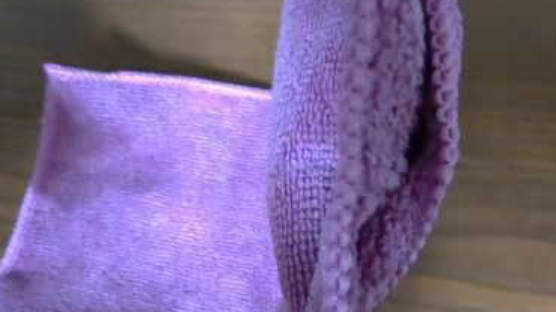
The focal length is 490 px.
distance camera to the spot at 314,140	0.098 metres.
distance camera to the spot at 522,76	0.234 metres.
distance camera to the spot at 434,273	0.217 metres.
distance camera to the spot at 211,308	0.199 metres.
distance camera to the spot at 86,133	0.225 metres.
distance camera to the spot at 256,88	0.226 metres.
